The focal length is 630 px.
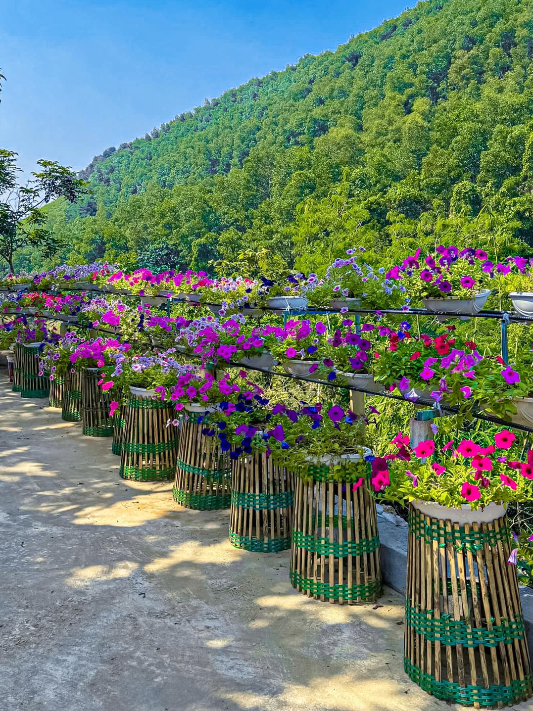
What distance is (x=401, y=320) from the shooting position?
11.4 ft

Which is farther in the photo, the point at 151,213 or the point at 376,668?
the point at 151,213

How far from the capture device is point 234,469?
11.9ft

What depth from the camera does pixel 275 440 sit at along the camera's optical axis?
335 cm

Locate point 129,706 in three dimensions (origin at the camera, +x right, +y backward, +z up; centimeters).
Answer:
(-48, -230, -123)

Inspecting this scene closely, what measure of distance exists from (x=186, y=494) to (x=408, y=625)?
80.2 inches

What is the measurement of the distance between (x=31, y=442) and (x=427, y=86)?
65.8 meters

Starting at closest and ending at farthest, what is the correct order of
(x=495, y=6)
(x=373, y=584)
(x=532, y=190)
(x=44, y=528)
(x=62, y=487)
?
(x=373, y=584) → (x=44, y=528) → (x=62, y=487) → (x=532, y=190) → (x=495, y=6)

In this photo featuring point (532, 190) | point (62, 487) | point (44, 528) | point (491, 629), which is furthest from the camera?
point (532, 190)

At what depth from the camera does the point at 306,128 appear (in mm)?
69313

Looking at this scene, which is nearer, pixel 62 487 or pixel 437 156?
pixel 62 487

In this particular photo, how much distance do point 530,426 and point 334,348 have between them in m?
1.17

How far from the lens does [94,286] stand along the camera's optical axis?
25.7 ft

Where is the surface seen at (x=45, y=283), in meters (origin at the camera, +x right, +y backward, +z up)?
(-3.12, -8.75, 1.02)

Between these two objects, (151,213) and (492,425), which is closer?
(492,425)

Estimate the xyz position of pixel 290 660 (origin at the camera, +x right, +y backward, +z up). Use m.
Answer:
(0.09, -2.60, -1.20)

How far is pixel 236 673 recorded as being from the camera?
2.51 meters

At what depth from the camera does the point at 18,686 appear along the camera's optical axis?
2.41 m

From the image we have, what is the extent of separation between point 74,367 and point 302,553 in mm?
4107

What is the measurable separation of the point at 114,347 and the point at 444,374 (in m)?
3.58

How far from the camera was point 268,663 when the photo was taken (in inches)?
102

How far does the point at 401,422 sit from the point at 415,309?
244 centimetres

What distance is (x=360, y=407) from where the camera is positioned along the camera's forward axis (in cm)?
364
